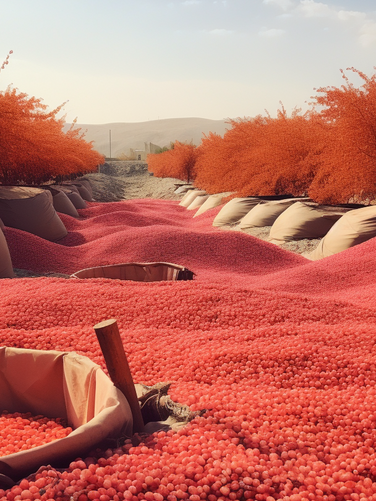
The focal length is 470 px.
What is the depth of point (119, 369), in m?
1.149
